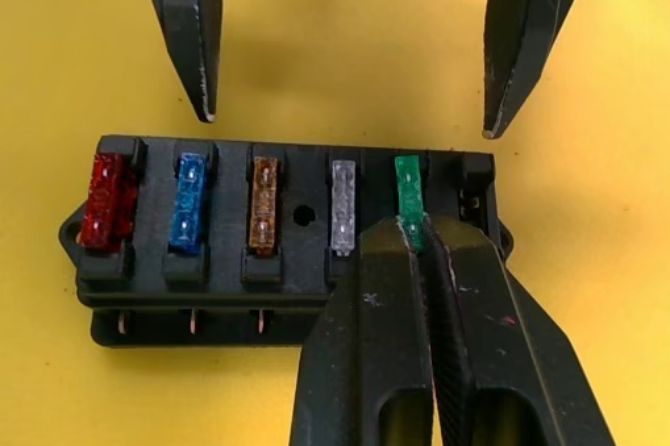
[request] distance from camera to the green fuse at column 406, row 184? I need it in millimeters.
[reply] 112 mm
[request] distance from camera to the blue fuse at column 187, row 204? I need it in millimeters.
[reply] 103 mm
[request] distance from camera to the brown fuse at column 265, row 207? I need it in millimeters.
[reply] 106 mm
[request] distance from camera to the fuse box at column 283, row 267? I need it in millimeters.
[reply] 108 mm
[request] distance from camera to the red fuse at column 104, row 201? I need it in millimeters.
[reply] 100 mm
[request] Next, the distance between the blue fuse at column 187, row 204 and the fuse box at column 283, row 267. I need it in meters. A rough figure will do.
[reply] 0.02 m
